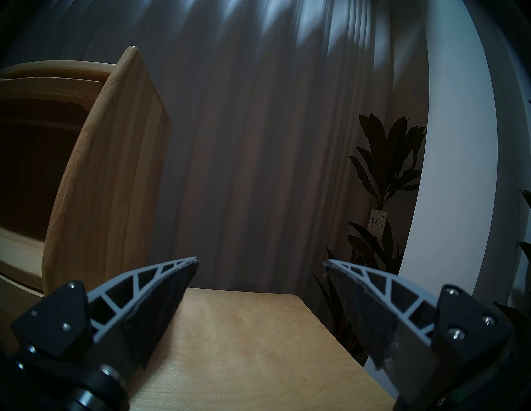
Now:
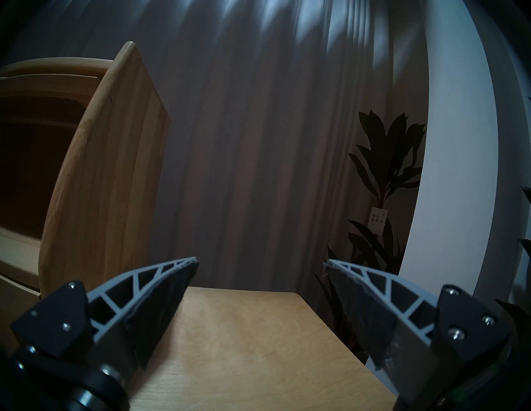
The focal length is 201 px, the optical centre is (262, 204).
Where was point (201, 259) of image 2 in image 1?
[201, 259]
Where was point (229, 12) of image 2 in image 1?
[231, 15]
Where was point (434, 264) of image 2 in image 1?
[433, 267]
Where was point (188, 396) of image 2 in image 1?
[188, 397]
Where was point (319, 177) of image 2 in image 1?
[319, 179]
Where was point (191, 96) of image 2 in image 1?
[192, 98]
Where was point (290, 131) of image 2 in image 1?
[291, 133]
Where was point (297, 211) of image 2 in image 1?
[297, 213]
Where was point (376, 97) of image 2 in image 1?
[376, 100]
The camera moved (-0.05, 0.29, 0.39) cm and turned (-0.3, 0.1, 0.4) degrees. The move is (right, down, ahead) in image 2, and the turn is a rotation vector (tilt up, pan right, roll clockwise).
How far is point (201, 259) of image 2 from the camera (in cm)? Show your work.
Match in image 1: (201, 259)
Lens distortion: small
Without the rotation = (201, 259) rotated by (0.3, -0.1, -0.4) degrees = (201, 258)
Shift in y = 258 - 259 = -1 px, too small to triangulate
Depth ≈ 110.0 cm
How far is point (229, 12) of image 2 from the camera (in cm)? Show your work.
Match in image 1: (231, 15)
Lens distortion: too large to triangulate
Depth ≈ 102.3 cm
